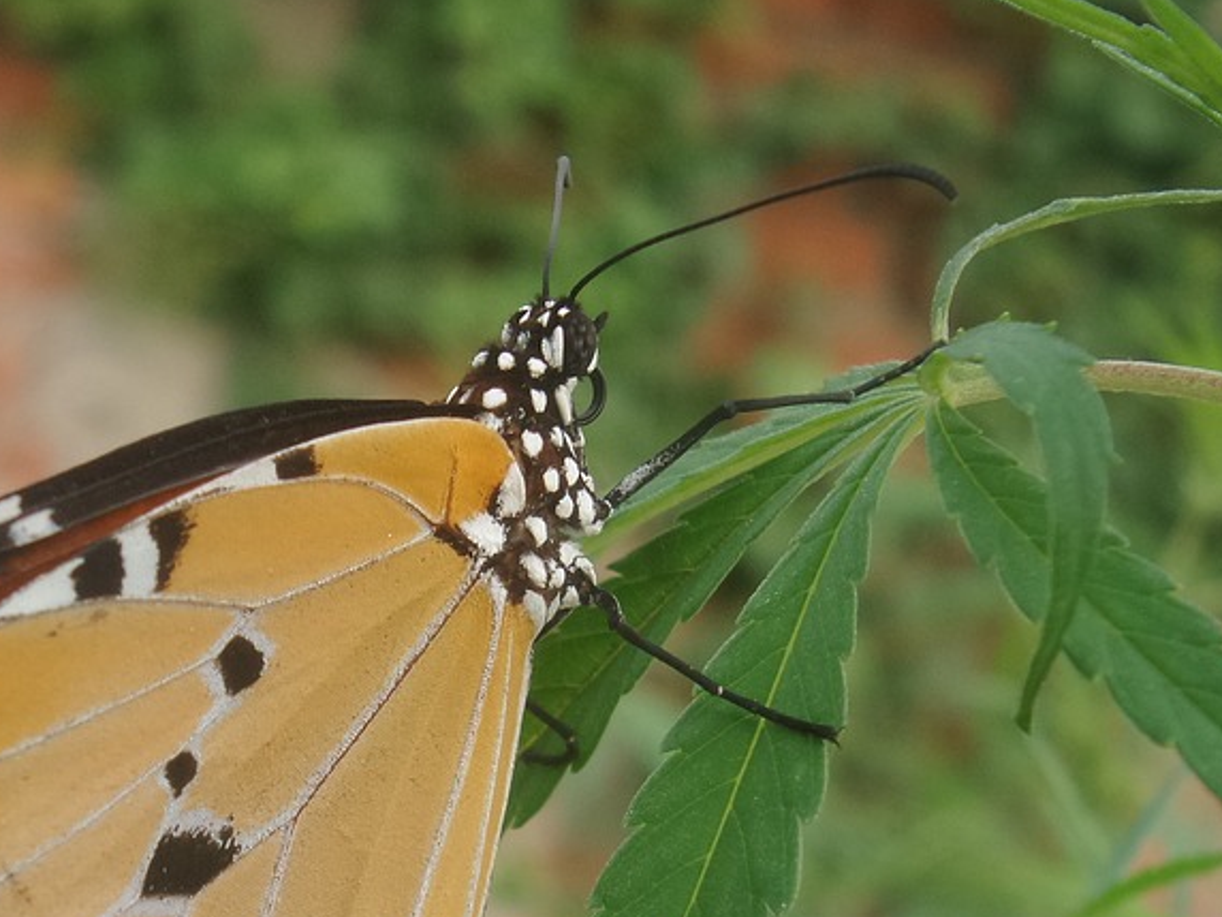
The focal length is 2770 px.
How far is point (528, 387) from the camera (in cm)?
10.7
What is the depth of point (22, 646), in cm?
9.9
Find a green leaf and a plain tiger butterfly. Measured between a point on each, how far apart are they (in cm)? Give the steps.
Green leaf: at (686, 567), depth ≈ 7.9 cm
Plain tiger butterfly: at (37, 868), depth ≈ 10.0 cm
Gap in the image plane ≈ 2.3 cm
Depth gap = 10.0 - 7.9 = 2.1 cm
Straight-line distance = sqrt(gap in the image plane^2 + depth gap^2) = sqrt(2.3^2 + 2.1^2) = 3.1 cm
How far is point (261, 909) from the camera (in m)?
0.100
